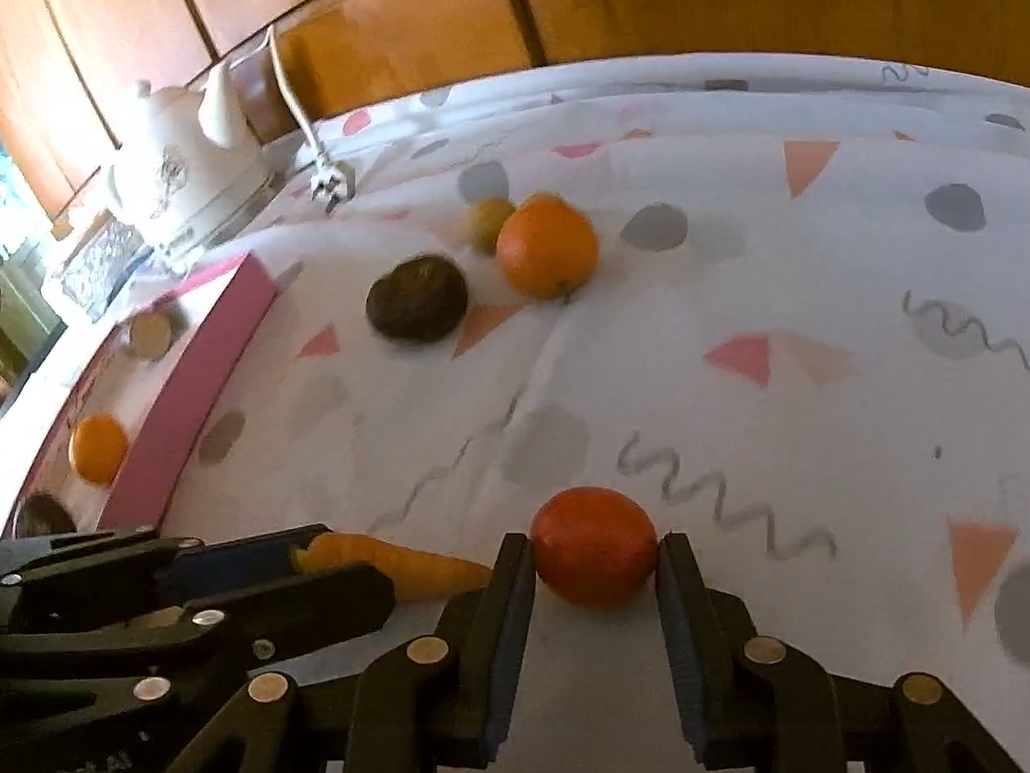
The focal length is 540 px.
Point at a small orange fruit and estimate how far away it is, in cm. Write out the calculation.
Position in the image: (550, 247)
Endpoints: (512, 285), (582, 214)
Span in the image = sqrt((582 - 512)^2 + (285 - 214)^2) = 100 px
Actual span ≈ 3.8 cm
Depth = focal length * actual span / span in the image = 540 * 3.8 / 100 = 20.5 cm
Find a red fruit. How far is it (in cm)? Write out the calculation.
Position in the image: (593, 542)
Endpoints: (542, 508), (643, 583)
Span in the image = sqrt((643 - 542)^2 + (583 - 508)^2) = 126 px
Actual span ≈ 2.8 cm
Depth = focal length * actual span / span in the image = 540 * 2.8 / 126 = 12.0 cm
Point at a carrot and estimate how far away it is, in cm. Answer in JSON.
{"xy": [419, 573], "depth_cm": 13.0}
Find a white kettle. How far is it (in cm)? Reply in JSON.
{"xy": [188, 166], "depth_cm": 33.3}
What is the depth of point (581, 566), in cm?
11.2
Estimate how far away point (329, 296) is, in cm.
24.9
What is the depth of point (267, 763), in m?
0.049
